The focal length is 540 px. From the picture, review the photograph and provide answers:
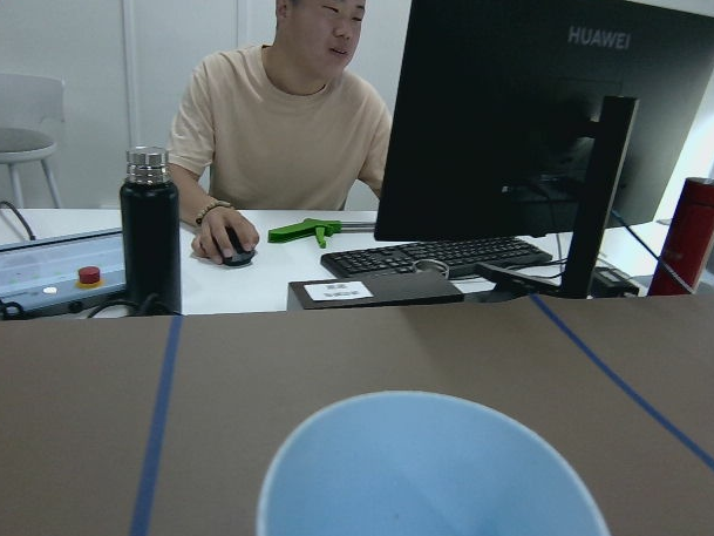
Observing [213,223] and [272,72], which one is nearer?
[213,223]

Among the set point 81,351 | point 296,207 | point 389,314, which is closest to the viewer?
point 81,351

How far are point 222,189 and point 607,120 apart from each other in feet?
2.789

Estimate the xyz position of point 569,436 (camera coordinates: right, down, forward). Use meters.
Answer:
(0.164, 0.130, 0.415)

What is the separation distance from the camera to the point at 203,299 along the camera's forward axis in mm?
803

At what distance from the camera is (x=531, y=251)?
1060 millimetres

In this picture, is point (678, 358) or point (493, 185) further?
point (493, 185)

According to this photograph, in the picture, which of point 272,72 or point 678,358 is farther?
point 272,72

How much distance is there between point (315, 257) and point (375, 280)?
10.47 inches

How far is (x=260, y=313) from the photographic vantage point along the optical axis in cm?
55.8

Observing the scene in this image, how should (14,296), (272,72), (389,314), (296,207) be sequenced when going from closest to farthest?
(389,314)
(14,296)
(272,72)
(296,207)

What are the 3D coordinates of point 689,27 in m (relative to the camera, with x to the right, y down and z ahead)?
(0.464, -0.335, 0.748)

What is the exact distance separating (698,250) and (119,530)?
0.828 metres

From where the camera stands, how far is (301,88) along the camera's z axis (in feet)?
3.848

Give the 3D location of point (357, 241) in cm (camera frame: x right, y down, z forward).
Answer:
(0.0, -5.4, 108.4)

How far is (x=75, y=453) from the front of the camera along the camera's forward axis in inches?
14.10

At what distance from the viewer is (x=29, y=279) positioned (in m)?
0.742

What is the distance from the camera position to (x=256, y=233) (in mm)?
964

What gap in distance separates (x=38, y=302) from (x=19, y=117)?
1.589m

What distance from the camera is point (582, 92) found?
70.8 centimetres

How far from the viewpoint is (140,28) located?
6.440 feet

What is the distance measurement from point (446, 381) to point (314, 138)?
2.853 ft
